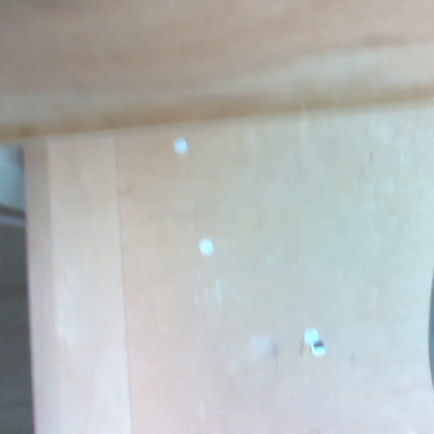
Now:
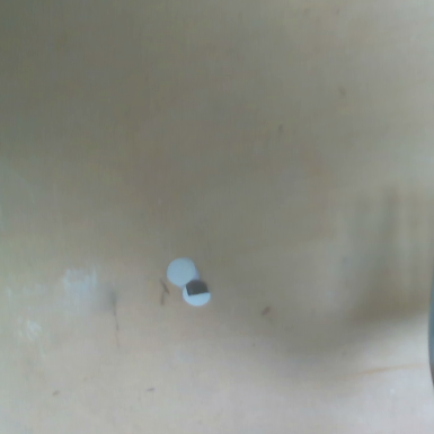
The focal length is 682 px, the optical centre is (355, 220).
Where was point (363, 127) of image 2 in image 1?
[401, 266]
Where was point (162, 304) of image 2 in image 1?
[300, 354]
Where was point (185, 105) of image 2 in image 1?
[315, 254]
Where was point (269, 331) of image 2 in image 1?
[354, 367]
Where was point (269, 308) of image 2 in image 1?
[354, 355]
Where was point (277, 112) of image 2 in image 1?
[359, 258]
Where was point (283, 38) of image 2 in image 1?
[363, 223]
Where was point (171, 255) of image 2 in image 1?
[306, 326]
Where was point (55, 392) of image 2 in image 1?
[243, 400]
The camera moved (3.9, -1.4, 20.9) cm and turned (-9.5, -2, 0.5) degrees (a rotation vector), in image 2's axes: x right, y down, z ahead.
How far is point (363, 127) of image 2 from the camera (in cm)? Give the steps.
Same point in image 1: (401, 266)
Lens distortion: small
Without the rotation = (401, 266) rotated by (9.5, 2, -0.5) degrees = (425, 152)
Parallax in x = 425 - 363 = 62 px
Pixels from centre = 425 - 355 = 70 px
Depth = (focal length · move right - pixels from centre · move ahead) / parallax = (682 · 3.9 - 70 · 20.9) / 62 = (2659.8 - 1463) / 62 = 1196.8 / 62 = 19.3 cm
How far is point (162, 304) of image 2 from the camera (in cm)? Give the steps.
Same point in image 1: (300, 354)
Lens distortion: small
Without the rotation = (300, 354) rotated by (9.5, 2, -0.5) degrees = (325, 239)
Parallax in x = 325 - 162 = 163 px
Pixels from centre = 325 - 355 = -30 px
Depth = (focal length · move right - pixels from centre · move ahead) / parallax = (682 · 3.9 - (-30) · 20.9) / 163 = (2659.8 - (-627)) / 163 = 3286.8 / 163 = 20.2 cm
